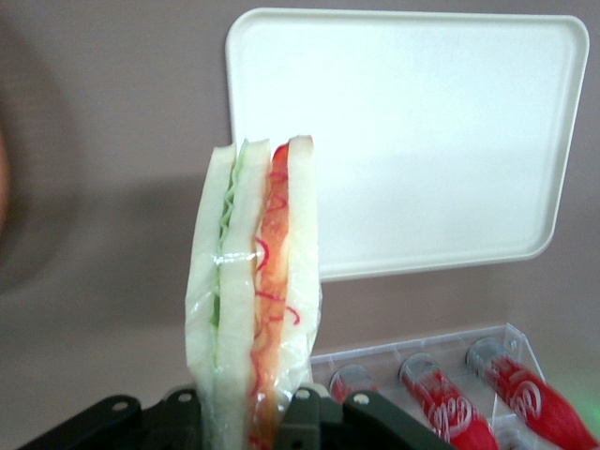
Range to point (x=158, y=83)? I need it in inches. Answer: 12.8 in.
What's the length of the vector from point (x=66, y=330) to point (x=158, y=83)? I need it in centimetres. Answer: 26.6 cm.
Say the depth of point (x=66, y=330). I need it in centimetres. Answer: 37.3 cm.
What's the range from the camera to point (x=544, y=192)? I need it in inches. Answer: 16.9 in.
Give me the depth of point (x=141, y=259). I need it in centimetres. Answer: 36.7 cm.
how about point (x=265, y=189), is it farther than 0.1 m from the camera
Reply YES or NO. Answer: YES.
